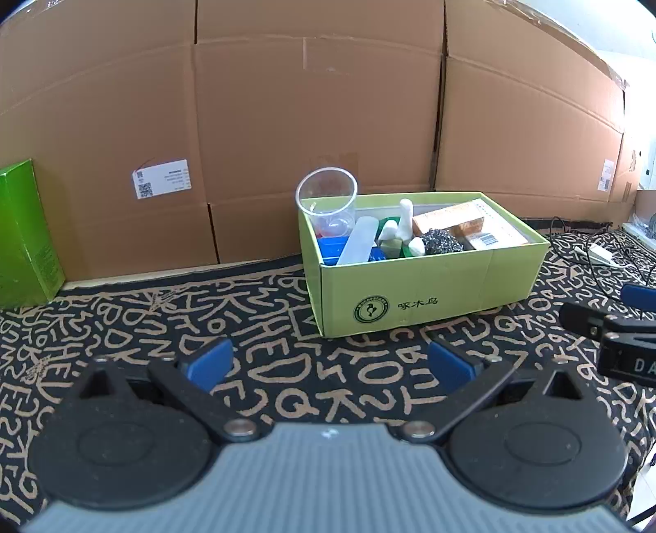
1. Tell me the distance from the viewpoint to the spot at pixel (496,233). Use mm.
approx. 322 mm
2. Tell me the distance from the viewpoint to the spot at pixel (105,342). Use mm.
approx. 267 mm
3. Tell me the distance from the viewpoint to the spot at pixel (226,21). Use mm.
approx. 263 mm
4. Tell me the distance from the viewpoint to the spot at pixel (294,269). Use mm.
approx. 409 mm
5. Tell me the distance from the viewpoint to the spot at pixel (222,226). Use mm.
approx. 400 mm
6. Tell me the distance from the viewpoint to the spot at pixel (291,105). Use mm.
approx. 344 mm
